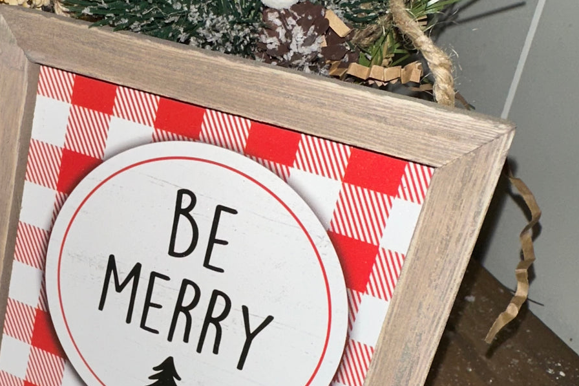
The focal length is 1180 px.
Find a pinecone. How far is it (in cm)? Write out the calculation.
Location: (300, 39)
Opposite edges: (262, 28), (357, 54)
Span in pixels = √((357 - 262)² + (54 - 28)²) = 98 px
Physical span ≈ 3.1 cm
Depth = focal length · physical span / span in pixels = 1180 · 3.1 / 98 = 37.3 cm
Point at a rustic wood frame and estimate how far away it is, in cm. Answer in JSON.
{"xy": [289, 108], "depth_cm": 34.7}
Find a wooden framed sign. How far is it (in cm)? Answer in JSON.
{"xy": [210, 282], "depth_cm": 37.0}
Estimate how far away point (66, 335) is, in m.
0.399
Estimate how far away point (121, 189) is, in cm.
37.9
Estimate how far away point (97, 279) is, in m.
0.390
